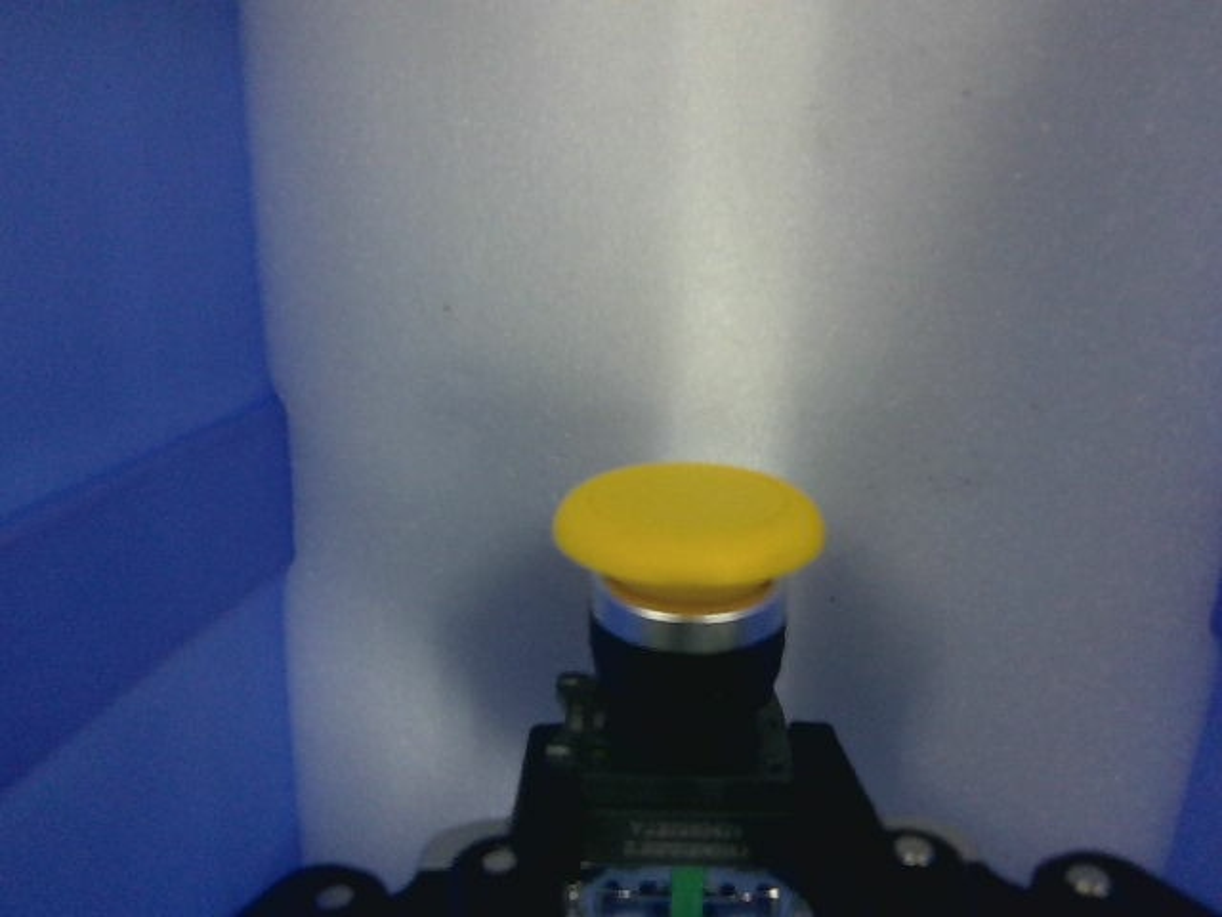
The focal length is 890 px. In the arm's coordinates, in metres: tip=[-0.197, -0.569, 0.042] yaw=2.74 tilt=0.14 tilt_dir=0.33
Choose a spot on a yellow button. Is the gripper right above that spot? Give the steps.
Yellow button: at (684, 533)
Going straight down, the gripper lands at: (680, 778)
Error right in the picture ~ 0.001 m
Error up in the picture ~ 0.051 m
Picture right, in the arm's axes = (cos(yaw), sin(yaw)) = (cos(2.74), sin(2.74)) = (-0.920, 0.391)
Picture up, in the arm's axes = (-sin(yaw), cos(yaw)) = (-0.391, -0.920)
Move = error right * picture right + error up * picture up = 0.001 * (-0.920, 0.391) + 0.051 * (-0.391, -0.920) = (-0.021, -0.047) m
Target = tip + move = (-0.197, -0.569) + (-0.021, -0.047) = (-0.218, -0.616) m
Distance to move = sqrt((-0.021)**2 + (-0.047)**2) = 0.051 m
Lined up (within 0.02 m)? 0.051 >= 0.02, so no
